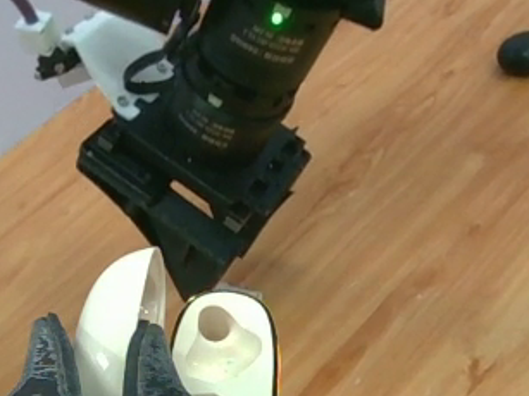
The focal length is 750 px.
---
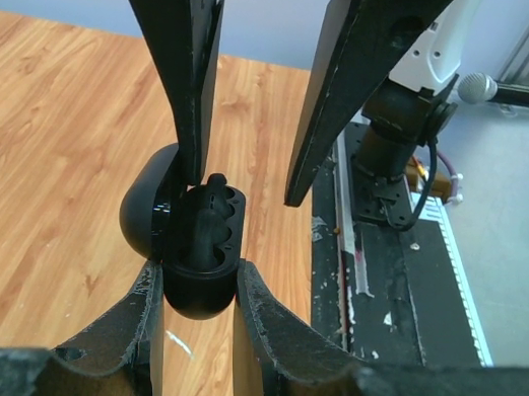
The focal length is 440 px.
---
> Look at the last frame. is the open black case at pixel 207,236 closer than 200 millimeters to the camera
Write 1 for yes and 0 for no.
1
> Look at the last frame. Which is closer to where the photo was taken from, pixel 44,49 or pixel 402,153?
pixel 402,153
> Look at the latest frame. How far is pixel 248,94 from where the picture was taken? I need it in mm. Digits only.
675
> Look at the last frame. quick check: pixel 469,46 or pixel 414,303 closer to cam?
pixel 414,303
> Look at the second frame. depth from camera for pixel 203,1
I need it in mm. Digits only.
125
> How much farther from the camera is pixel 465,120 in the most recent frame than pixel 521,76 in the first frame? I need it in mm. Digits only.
138
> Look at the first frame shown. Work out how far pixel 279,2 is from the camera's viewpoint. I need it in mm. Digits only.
319
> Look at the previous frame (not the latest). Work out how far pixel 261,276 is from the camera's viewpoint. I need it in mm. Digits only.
502
